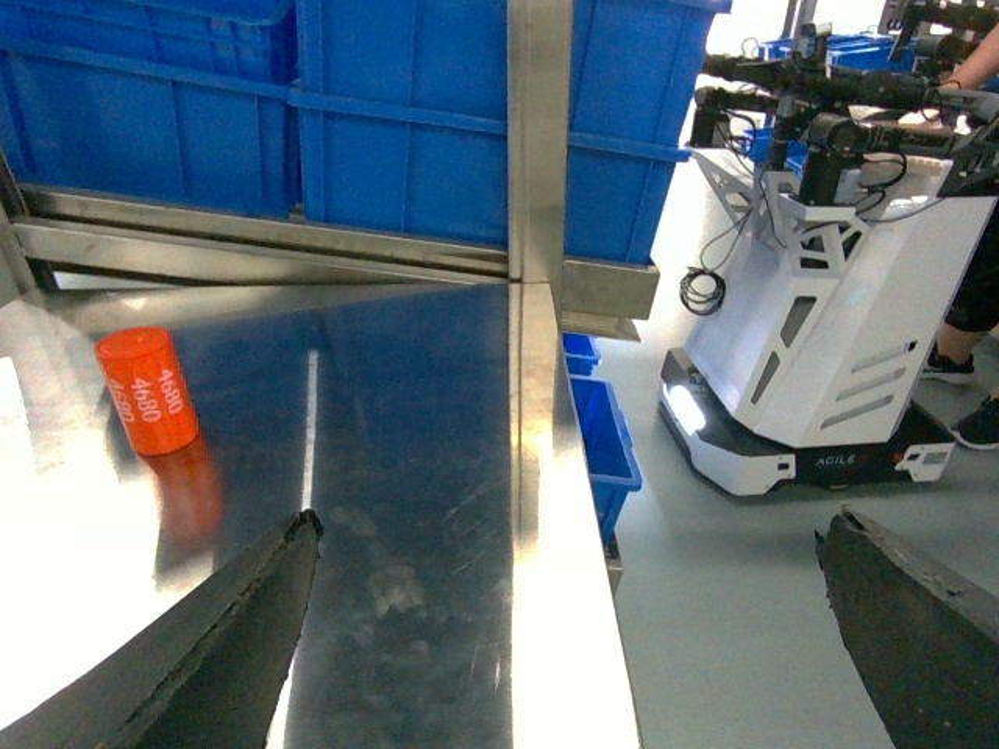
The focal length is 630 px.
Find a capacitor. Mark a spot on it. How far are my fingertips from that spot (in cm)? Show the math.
Where the fingertips would meet: at (564, 530), depth ≈ 10.1 cm
Capacitor: at (144, 392), depth ≈ 42.7 cm
Ahead = object depth - fingertip depth = 42.7 - 10.1 = 32.6 cm
Right of the fingertips ≈ -25.8 cm
Down from the fingertips ≈ -2.0 cm
Distance = √(ahead² + right² + down²) = √(32.6² + (-25.8)² + (-2.0)²) = 41.6 cm
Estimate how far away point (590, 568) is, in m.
0.362
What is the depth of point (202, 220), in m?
0.748
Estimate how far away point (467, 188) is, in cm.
76.7
